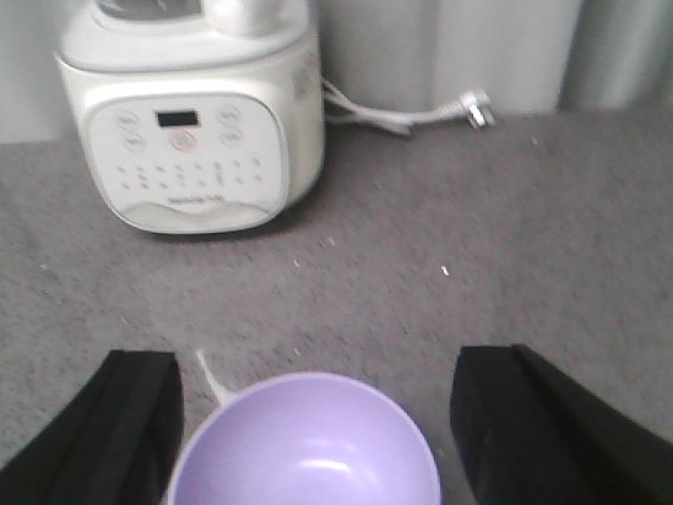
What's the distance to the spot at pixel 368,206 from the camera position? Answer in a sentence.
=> The spot at pixel 368,206 lies at roughly 55 cm from the camera.
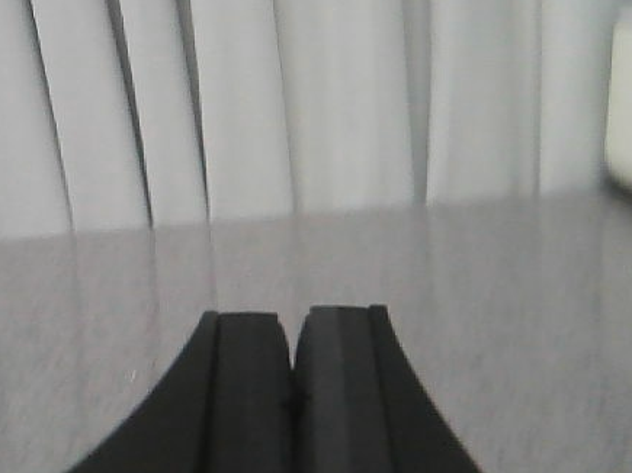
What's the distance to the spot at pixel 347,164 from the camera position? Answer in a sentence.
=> The spot at pixel 347,164 lies at roughly 77 cm from the camera.
